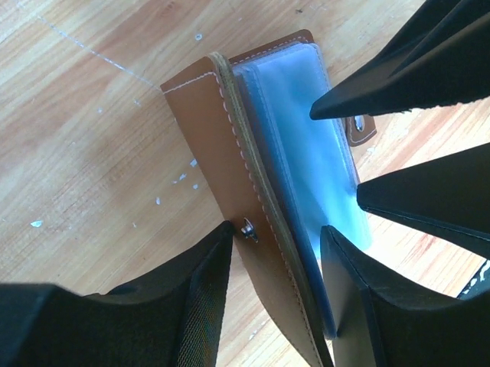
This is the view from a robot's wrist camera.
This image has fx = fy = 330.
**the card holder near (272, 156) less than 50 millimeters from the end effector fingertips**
yes

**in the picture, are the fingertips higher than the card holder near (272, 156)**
no

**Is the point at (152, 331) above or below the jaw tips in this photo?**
below

